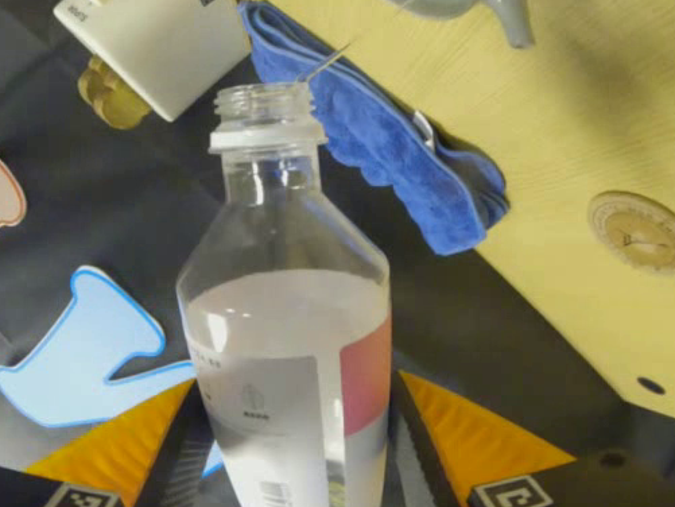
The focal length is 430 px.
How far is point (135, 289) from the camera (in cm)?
50.2
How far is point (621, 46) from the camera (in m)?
0.137
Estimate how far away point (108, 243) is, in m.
0.518
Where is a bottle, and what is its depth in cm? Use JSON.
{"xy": [282, 282], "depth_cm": 9.8}
